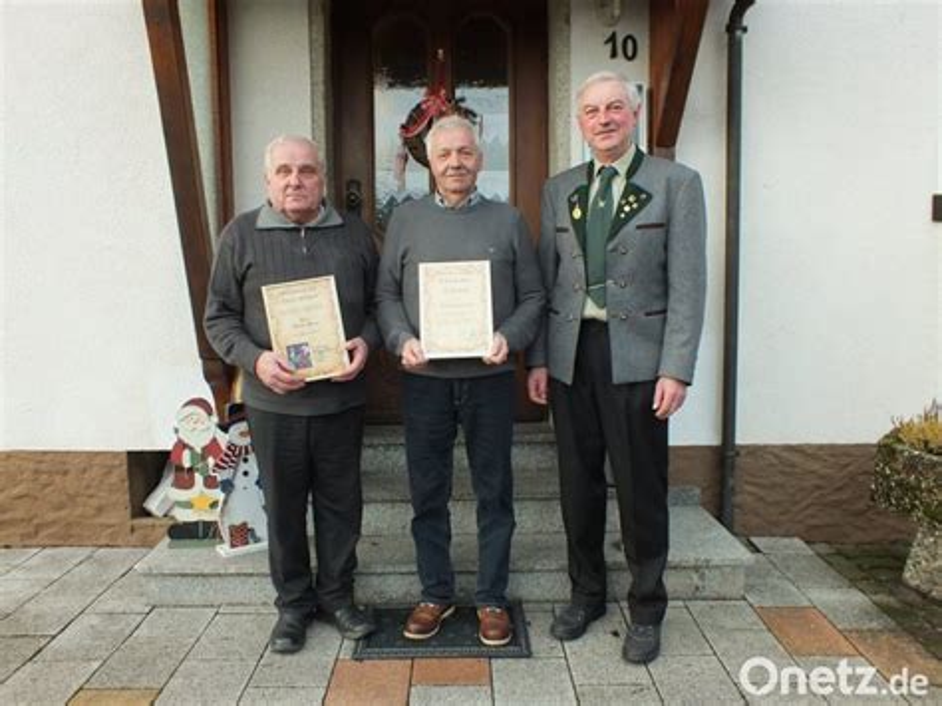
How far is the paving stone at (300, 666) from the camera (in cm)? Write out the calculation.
Edges: (250, 685), (340, 645)
True span ≈ 33.6 cm
Span in pixels = sqrt((340 - 250)^2 + (685 - 645)^2) = 98 px
Focal length ≈ 800 px
Distance = focal length * true span / span in pixels = 800 * 33.6 / 98 = 274.3 cm
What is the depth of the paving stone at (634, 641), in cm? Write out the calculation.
Edges: (555, 615), (660, 649)
True span ≈ 38.7 cm
Span in pixels = sqrt((660 - 555)^2 + (649 - 615)^2) = 110 px
Distance = focal length * true span / span in pixels = 800 * 38.7 / 110 = 281.5 cm
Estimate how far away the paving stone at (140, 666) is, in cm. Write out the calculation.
Edges: (88, 685), (192, 643)
True span ≈ 39.2 cm
Span in pixels = sqrt((192 - 88)^2 + (685 - 643)^2) = 112 px
Distance = focal length * true span / span in pixels = 800 * 39.2 / 112 = 280.0 cm
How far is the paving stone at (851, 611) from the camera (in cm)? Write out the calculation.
Edges: (806, 591), (896, 627)
True span ≈ 38.4 cm
Span in pixels = sqrt((896 - 806)^2 + (627 - 591)^2) = 97 px
Distance = focal length * true span / span in pixels = 800 * 38.4 / 97 = 316.7 cm
